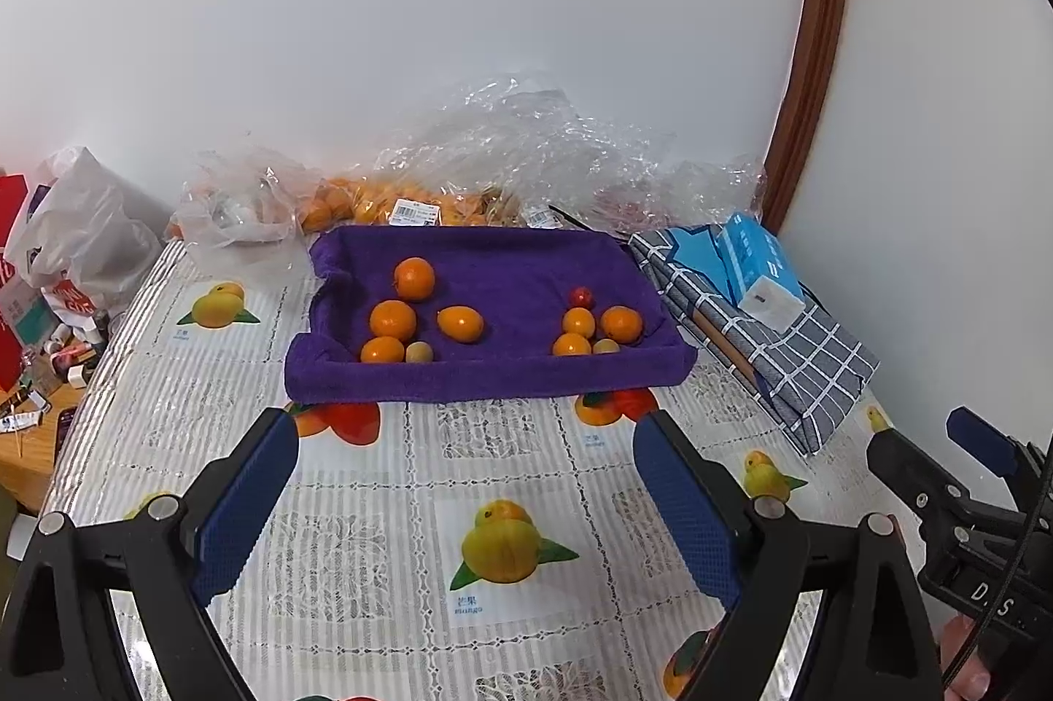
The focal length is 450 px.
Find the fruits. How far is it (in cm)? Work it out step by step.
Pixel: (394, 318)
Endpoints: (369, 315), (417, 324)
Apparent span = √((417 - 369)² + (324 - 315)²) = 49 px
True span ≈ 4.3 cm
Distance from the camera = focal length × true span / apparent span = 450 × 4.3 / 49 = 39.5 cm
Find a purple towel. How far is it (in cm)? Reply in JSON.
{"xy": [510, 281], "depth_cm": 49.5}
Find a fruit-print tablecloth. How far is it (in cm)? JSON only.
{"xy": [399, 514], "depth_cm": 27.7}
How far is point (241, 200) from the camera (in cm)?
39.2
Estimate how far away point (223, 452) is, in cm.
28.8
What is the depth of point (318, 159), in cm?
59.0
